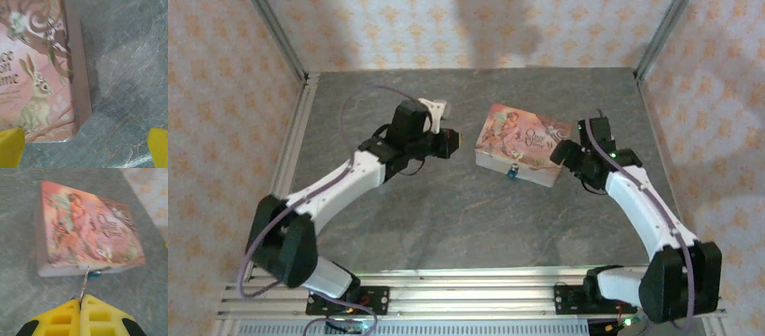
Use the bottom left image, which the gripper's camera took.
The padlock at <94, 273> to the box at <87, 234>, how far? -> It comes to 0.086 meters.
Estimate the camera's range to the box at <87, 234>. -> Roughly 0.271 meters.
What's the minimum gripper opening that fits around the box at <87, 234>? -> The box at <87, 234>: about 0.248 meters.
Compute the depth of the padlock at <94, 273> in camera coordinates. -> Close to 0.297 meters.
